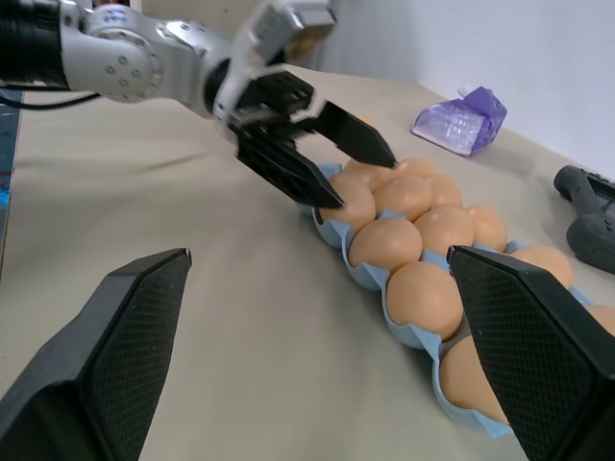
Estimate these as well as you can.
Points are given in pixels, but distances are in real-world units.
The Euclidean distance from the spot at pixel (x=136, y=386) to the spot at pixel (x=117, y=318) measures 1.5 centimetres.
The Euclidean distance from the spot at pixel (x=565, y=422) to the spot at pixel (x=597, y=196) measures 50.2 centimetres.
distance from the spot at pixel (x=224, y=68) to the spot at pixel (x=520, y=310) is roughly 25.6 centimetres
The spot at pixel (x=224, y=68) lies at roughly 27.0 centimetres from the camera.
